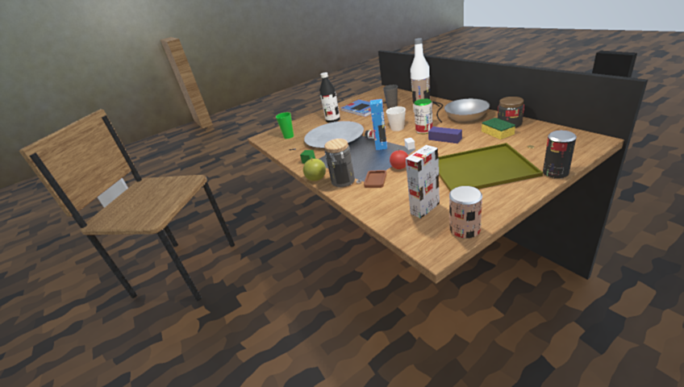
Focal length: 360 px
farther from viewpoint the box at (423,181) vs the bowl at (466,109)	the bowl
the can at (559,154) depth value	1.0 meters
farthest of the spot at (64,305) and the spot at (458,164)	the spot at (64,305)
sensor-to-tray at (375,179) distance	1.2 meters
